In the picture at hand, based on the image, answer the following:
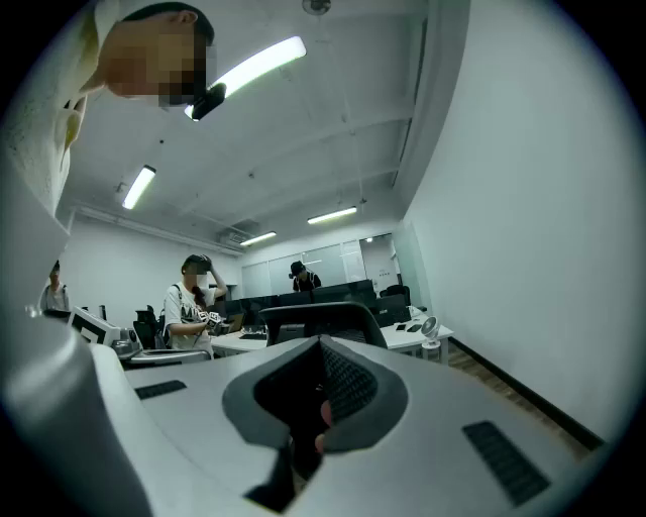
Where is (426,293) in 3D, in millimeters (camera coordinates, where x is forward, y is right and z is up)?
(2587, 1987, -668)

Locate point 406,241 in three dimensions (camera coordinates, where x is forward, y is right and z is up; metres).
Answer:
(3.069, 1.797, 0.369)

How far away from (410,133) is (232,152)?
293.3 cm

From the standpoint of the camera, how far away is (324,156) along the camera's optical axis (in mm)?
2552

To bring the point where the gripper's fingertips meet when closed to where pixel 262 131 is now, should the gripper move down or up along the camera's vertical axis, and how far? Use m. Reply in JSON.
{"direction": "up", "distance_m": 1.937}

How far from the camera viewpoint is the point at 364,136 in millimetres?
2204

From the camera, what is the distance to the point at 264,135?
1.861m

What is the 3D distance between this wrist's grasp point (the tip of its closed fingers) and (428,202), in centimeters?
263.1

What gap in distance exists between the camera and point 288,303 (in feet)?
5.733

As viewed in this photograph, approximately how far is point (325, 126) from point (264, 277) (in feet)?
13.419

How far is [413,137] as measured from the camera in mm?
1972

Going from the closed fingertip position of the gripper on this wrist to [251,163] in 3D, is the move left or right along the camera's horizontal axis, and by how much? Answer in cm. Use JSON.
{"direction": "left", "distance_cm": 121.3}

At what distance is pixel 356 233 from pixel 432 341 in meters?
3.371

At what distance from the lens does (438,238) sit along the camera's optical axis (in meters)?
1.924

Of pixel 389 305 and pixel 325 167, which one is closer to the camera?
pixel 389 305

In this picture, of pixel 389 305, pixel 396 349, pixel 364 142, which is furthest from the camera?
pixel 364 142

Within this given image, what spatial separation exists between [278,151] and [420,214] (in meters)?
2.609

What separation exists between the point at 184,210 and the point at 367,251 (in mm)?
4641

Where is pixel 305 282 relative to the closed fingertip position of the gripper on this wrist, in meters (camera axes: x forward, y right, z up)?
(2.157, -0.268, -0.300)

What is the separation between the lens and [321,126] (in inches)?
74.50

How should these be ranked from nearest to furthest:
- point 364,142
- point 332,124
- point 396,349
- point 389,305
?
point 396,349 → point 389,305 → point 332,124 → point 364,142

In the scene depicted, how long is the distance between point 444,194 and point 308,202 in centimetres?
321.1

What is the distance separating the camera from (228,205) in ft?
10.668

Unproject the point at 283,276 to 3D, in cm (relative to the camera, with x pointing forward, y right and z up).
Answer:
(430.5, -117.0, -50.3)

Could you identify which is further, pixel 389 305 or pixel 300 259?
pixel 300 259

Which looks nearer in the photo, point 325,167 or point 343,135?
point 343,135

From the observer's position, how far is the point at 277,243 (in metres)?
4.561
